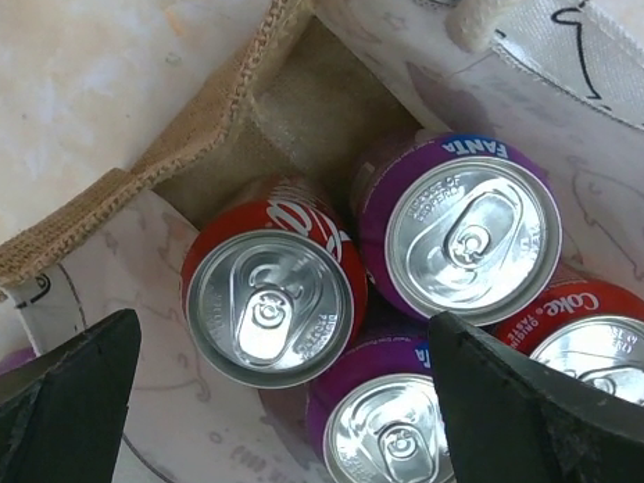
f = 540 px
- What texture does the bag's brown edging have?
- Coarse woven fabric
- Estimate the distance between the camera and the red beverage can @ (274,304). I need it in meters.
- 0.172 meters
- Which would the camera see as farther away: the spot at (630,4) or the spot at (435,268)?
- the spot at (630,4)
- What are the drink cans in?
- The cans are standing in a fabric bag.
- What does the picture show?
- A dark gripper is held over a fabric bag containing red Coke cans and purple Fanta cans, seen from above.
